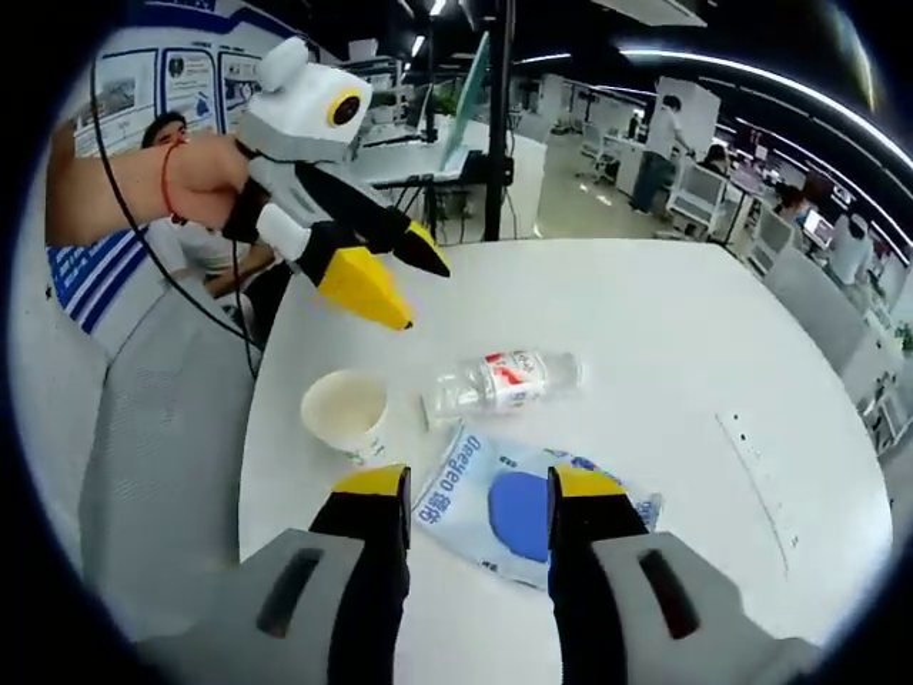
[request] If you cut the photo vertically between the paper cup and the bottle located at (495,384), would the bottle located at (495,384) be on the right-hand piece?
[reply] yes
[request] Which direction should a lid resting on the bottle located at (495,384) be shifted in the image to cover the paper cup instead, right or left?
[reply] left
